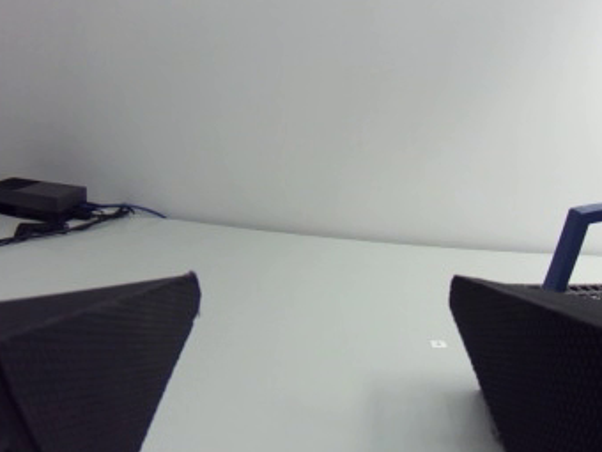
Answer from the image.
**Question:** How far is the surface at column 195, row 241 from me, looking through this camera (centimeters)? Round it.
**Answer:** Maybe 71 centimeters.

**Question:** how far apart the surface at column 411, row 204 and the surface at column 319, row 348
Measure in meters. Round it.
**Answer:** approx 0.45 meters

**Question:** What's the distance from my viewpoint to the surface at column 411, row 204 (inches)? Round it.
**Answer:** The camera is 31 inches from the surface at column 411, row 204.

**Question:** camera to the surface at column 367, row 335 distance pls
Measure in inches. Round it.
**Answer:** Maybe 18 inches.

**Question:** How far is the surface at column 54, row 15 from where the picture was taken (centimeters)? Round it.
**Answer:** Maybe 72 centimeters.

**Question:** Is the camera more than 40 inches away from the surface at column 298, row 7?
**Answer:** nope

